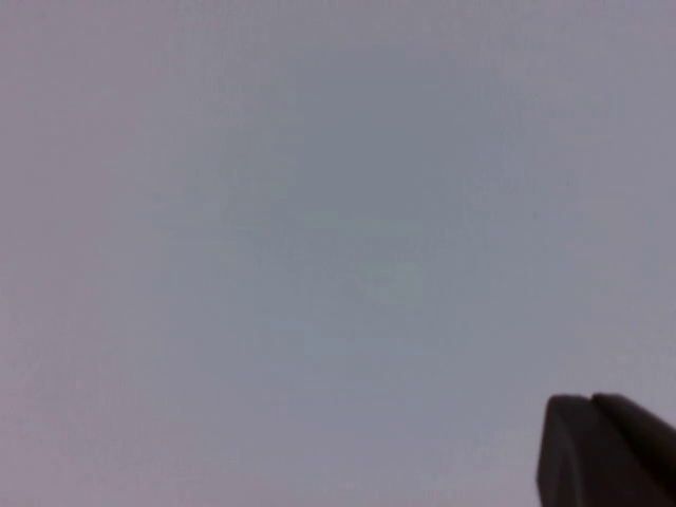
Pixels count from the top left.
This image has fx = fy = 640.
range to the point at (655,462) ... 0.090m
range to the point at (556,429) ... 0.103m
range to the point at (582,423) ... 0.100m
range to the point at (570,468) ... 0.091m
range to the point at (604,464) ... 0.090m
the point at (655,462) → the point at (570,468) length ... 0.012m
